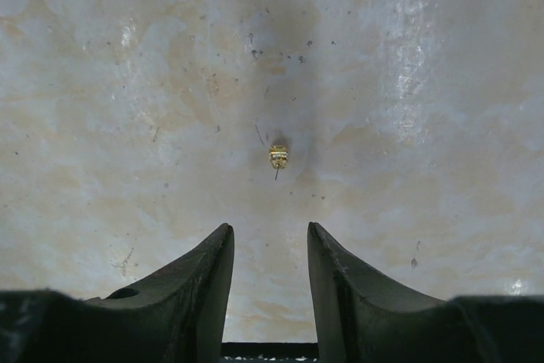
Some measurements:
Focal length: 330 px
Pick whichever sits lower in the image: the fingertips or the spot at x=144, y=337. The spot at x=144, y=337
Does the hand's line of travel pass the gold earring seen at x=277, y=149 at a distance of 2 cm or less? Yes
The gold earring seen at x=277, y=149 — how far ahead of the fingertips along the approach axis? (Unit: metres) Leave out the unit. 0.043
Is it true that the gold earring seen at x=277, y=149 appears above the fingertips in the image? Yes
